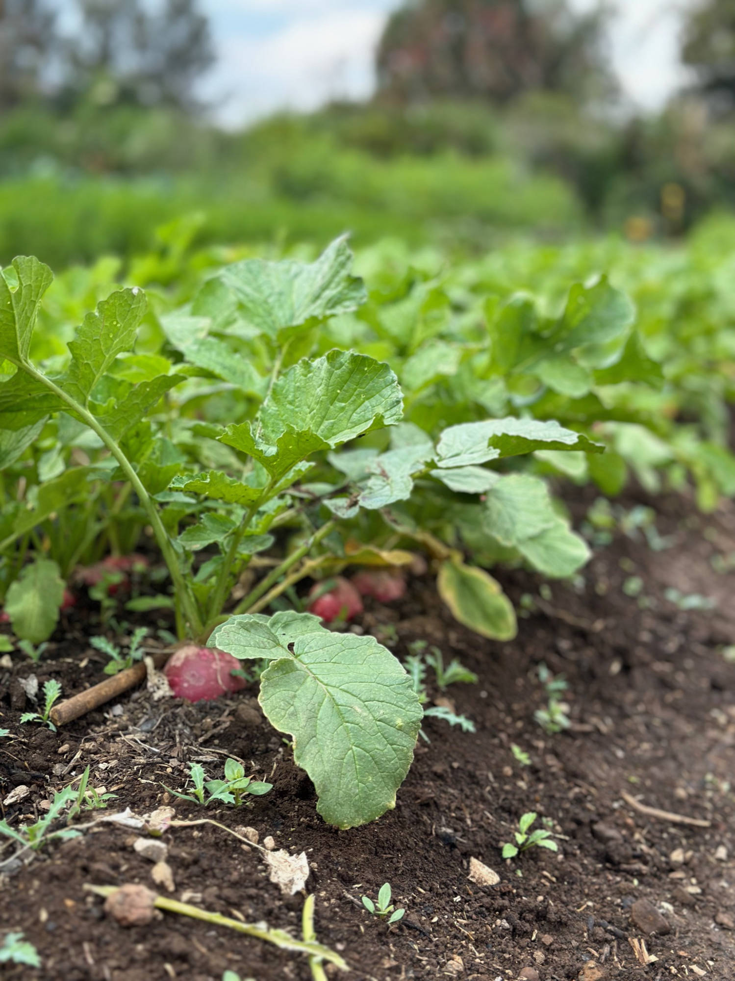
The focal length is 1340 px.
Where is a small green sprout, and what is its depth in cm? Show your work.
Position in the image: (221, 787)
Opposite edges: (162, 785), (271, 784)
Apparent size = √((271 - 162)² + (785 - 784)²) = 109 px
Actual size ≈ 4.7 cm
Depth = focal length × actual size / apparent size = 1340 × 4.7 / 109 = 57.8 cm
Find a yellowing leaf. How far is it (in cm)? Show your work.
Position in the image: (476, 600)
Opposite edges: (442, 564), (513, 637)
Apparent size = √((513 - 442)² + (637 - 564)²) = 102 px
Actual size ≈ 5.9 cm
Depth = focal length × actual size / apparent size = 1340 × 5.9 / 102 = 77.5 cm
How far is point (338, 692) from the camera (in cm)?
56.5
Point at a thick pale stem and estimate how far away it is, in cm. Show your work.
Position in the image: (140, 493)
Opposite edges: (28, 364), (201, 631)
Apparent size = √((201 - 28)² + (631 - 364)²) = 318 px
Actual size ≈ 14.7 cm
Depth = focal length × actual size / apparent size = 1340 × 14.7 / 318 = 61.9 cm
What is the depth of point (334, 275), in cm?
69.5
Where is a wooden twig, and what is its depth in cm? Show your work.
Position in the image: (104, 690)
Opposite edges: (51, 720), (172, 652)
Apparent size = √((172 - 51)² + (720 - 652)²) = 139 px
Actual size ≈ 6.6 cm
Depth = focal length × actual size / apparent size = 1340 × 6.6 / 139 = 63.6 cm
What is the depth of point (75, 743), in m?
0.609
